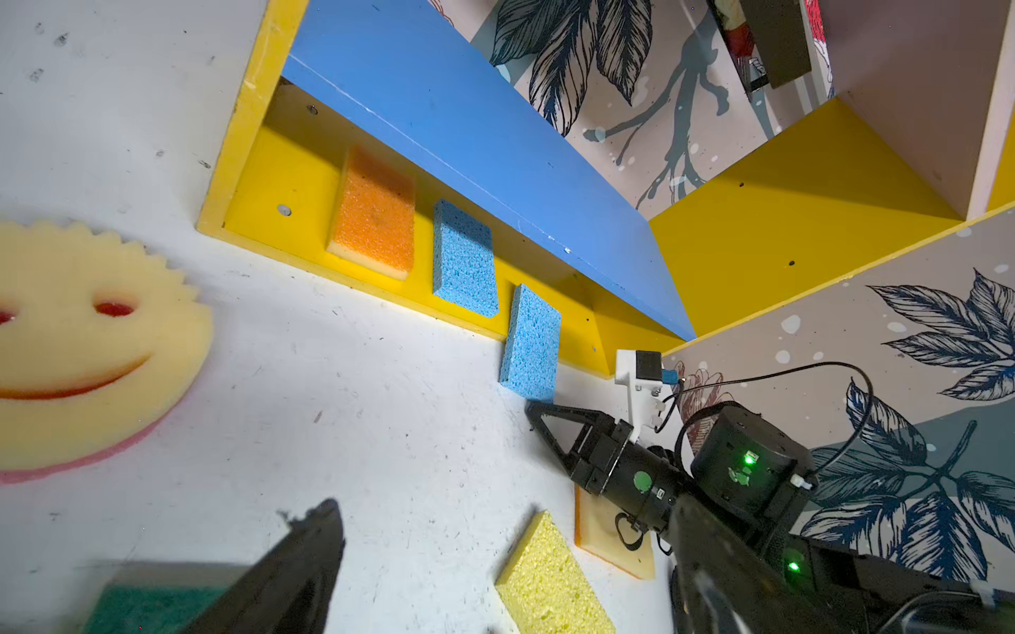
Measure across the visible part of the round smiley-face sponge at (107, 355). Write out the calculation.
Real size ≈ 9.7 cm
Opposite edges: (107, 231), (107, 448)
Apparent size = 448 - 231 = 217 px
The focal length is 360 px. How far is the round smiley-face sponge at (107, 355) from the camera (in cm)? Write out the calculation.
Depth = focal length × real size / apparent size = 360 × 9.7 / 217 = 16.1 cm
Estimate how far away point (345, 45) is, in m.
0.20
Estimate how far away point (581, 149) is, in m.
0.64
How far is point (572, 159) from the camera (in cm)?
42.5
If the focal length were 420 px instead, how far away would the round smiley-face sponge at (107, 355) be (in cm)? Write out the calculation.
Depth = focal length × real size / apparent size = 420 × 9.7 / 217 = 18.8 cm
